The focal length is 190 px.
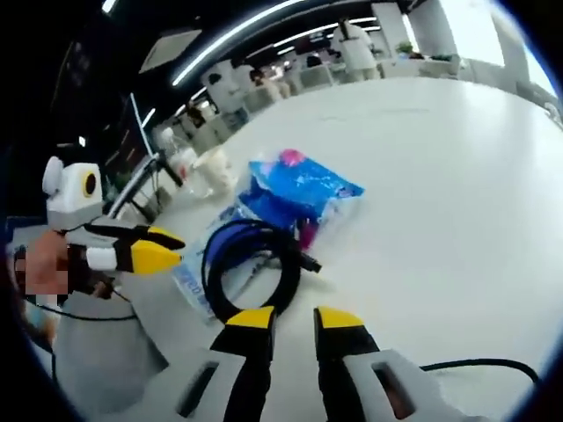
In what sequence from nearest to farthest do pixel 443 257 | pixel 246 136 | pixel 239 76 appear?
pixel 443 257
pixel 246 136
pixel 239 76

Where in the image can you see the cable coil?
[251,264]

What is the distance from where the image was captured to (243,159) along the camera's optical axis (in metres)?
0.44

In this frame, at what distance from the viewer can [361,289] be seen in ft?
0.43

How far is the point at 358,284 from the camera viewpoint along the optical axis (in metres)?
0.14

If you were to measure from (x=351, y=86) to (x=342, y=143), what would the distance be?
25.21 inches

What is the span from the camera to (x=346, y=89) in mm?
654

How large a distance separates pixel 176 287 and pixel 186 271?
52 millimetres

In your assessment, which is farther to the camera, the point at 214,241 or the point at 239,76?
the point at 239,76

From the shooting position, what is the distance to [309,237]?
165 mm

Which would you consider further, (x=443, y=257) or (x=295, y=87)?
(x=295, y=87)

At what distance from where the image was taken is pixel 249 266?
18.9cm

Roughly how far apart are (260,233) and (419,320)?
0.17 meters

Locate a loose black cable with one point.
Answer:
(475, 363)

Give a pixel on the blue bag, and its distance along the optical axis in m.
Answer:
[299, 189], 0.202 m

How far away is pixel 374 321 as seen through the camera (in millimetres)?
111

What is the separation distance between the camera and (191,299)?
0.572 feet

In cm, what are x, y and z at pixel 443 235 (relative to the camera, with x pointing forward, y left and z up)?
(12.5, -13.8, -1.4)

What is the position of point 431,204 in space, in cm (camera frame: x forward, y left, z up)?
(15.1, -14.5, 1.5)

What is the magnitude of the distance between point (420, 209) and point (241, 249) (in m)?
0.19
